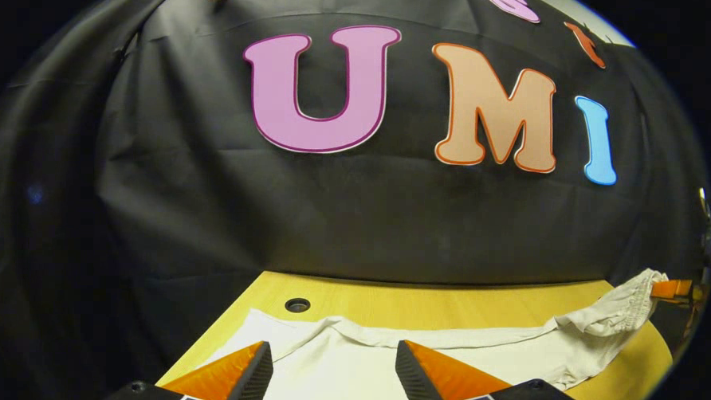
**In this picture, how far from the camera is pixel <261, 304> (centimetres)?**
46.8

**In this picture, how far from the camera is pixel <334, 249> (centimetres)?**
55.4

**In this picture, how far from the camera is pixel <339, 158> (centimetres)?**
49.2

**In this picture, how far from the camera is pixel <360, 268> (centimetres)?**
56.3

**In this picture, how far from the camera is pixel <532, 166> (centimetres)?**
45.7

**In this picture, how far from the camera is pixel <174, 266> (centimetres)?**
49.9

